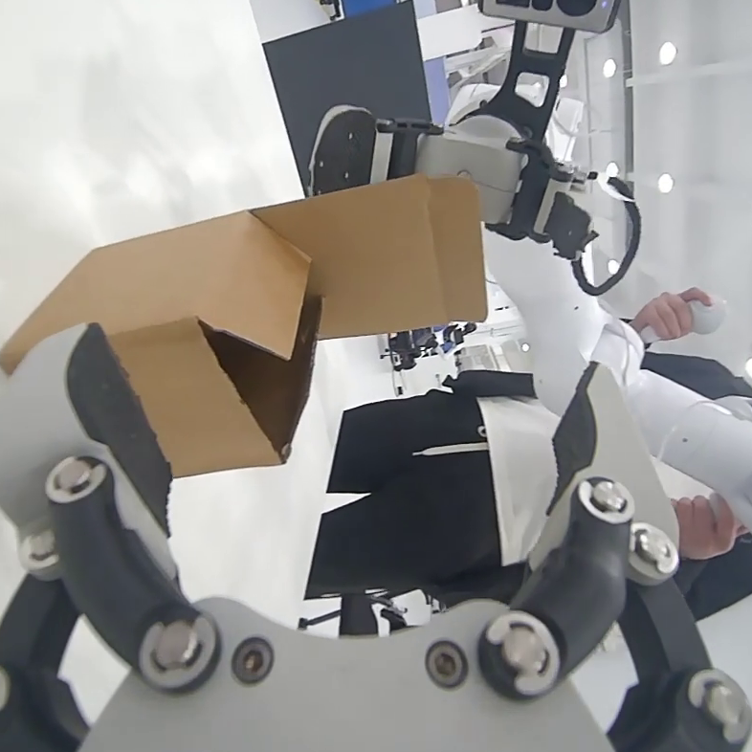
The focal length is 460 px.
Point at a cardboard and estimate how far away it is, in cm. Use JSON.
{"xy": [213, 314], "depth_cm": 15.1}
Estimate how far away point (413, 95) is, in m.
1.052
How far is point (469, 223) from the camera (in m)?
0.193
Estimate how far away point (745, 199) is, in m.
4.608
